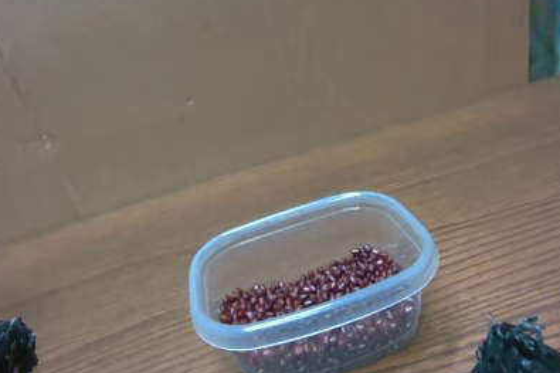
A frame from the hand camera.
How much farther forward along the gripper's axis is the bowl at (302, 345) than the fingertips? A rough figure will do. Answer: around 14 centimetres
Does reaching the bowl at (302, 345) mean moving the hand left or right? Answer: right
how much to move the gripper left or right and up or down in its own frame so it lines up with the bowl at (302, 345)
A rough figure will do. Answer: right 2 centimetres and down 14 centimetres
